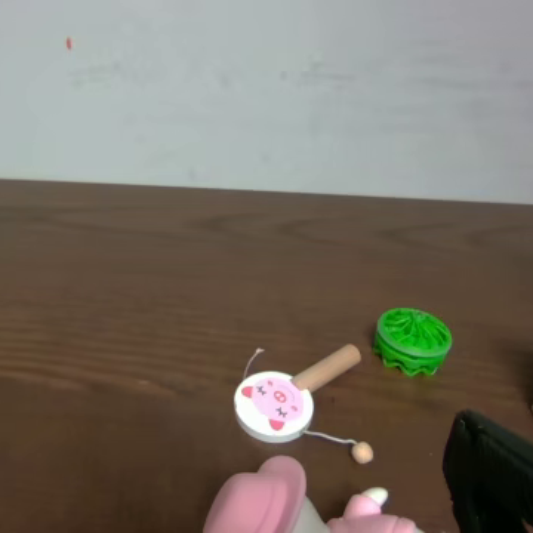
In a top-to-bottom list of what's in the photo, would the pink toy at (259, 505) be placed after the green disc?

Yes

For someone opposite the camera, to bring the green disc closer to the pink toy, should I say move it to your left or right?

Right

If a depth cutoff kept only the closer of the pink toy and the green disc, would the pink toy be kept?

Yes

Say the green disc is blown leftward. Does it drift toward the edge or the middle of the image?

The middle

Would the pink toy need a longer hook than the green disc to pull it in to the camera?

No

